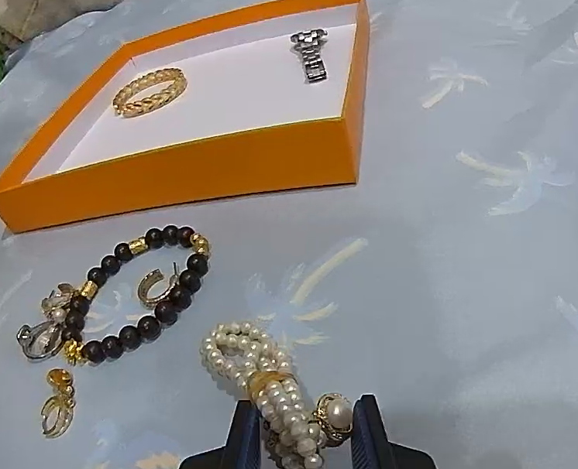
Operator: What's the distance from my viewpoint to pixel (310, 392)?
Robot: Roughly 5.3 inches.
Operator: What distance is pixel (161, 106) from the camera at?
Robot: Pixel (161, 106) sits about 12.6 inches away.
Operator: Find the distance between pixel (215, 366) and the camera.
Robot: About 5.7 inches from the camera.
Operator: Distance of pixel (215, 366) relative to pixel (161, 106)?
Robot: Approximately 9.0 inches.
Operator: depth from camera for pixel (301, 163)
Robot: Depth: 7.7 inches.
Operator: Is pixel (97, 275) in front of pixel (305, 88), as seen from the camera?
Robot: Yes
